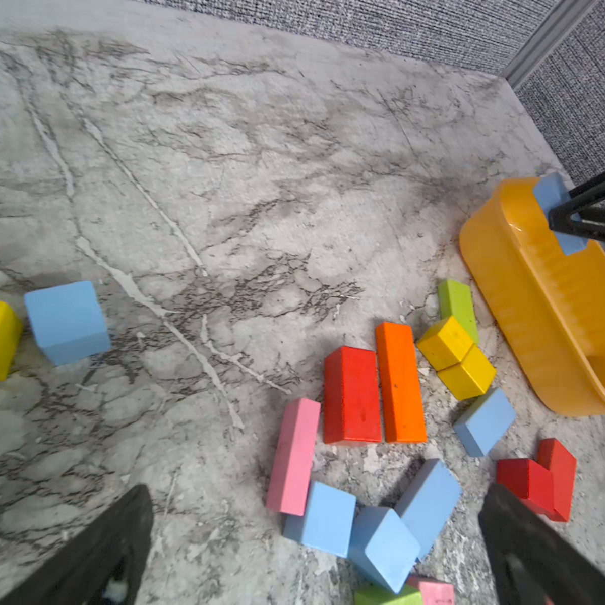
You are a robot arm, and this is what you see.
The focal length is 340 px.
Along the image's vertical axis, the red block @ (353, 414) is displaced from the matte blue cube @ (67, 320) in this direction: down.
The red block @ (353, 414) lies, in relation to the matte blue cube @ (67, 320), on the right side of it in the image.
